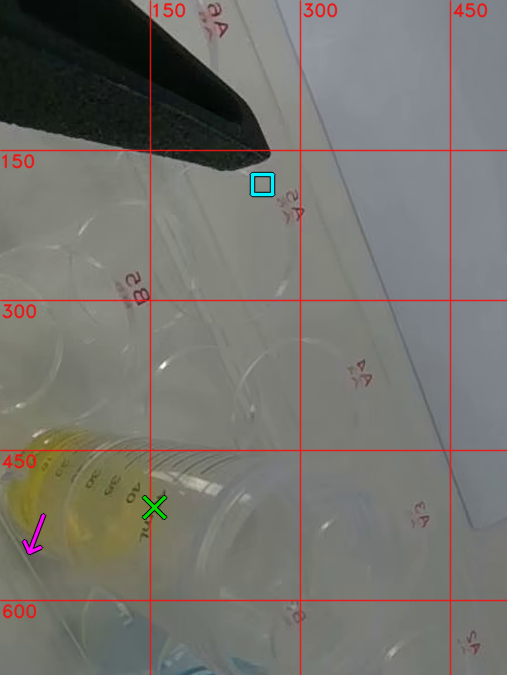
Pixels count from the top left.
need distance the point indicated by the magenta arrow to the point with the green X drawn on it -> Approx. 11.0 centimetres.
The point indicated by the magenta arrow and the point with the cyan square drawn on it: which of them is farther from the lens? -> The point with the cyan square drawn on it.
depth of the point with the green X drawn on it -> Approx. 10.0 centimetres.
